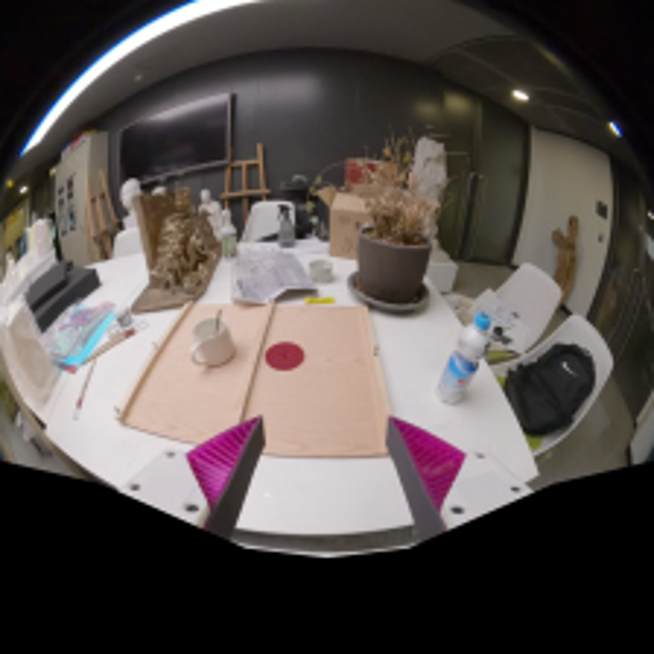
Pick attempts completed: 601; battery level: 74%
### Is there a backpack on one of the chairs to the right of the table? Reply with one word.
Yes

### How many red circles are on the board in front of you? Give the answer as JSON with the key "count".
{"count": 1}

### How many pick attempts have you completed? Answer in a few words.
601 pick attempts

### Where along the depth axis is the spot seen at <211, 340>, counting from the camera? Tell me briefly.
Somewhere near 0.496 metres.

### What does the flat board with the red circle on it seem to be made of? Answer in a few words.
Light-coloured wood

